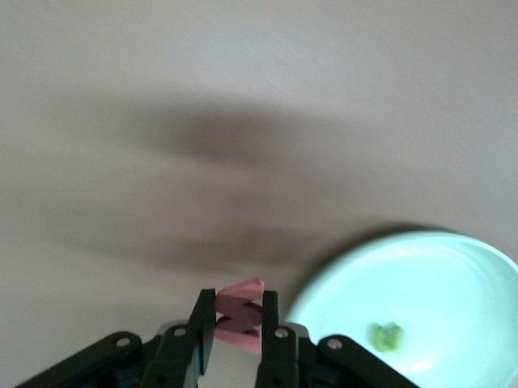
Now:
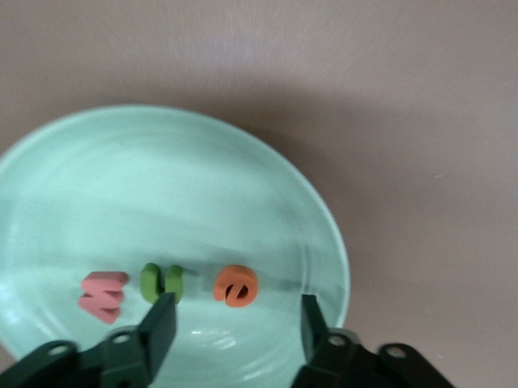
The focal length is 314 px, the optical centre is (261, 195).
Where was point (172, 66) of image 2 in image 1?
[421, 194]
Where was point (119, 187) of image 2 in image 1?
[374, 272]
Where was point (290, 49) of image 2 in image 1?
[497, 181]
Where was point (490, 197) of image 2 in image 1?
out of view
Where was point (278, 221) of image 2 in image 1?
[479, 288]
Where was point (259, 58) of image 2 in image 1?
[477, 187]
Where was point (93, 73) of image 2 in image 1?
[368, 200]
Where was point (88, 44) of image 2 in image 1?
[369, 183]
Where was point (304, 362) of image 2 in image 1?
on the gripper
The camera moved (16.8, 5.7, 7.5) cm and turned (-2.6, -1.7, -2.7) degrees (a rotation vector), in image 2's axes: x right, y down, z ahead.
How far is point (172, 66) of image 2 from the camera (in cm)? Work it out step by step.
Same point in image 1: (421, 194)
Lens distortion: small
Corrected for the turn = (421, 194) rotated by (2.6, 1.7, 2.7) degrees = (433, 188)
Shift in x = 433 - 172 = 261 px
Pixels from centre = 433 - 261 = 172 px
Depth = (focal length * move right - pixels from centre * move ahead) / shift = (314 * 16.8 - 172 * 7.5) / 261 = (5275.2 - 1290) / 261 = 3985.2 / 261 = 15.3 cm
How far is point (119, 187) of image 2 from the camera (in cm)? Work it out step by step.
Same point in image 1: (374, 272)
Lens distortion: small
Corrected for the turn = (374, 272) rotated by (2.6, 1.7, 2.7) degrees = (380, 263)
Shift in x = 380 - 119 = 261 px
Pixels from centre = 380 - 261 = 119 px
Depth = (focal length * move right - pixels from centre * move ahead) / shift = (314 * 16.8 - 119 * 7.5) / 261 = (5275.2 - 892.5) / 261 = 4382.7 / 261 = 16.8 cm
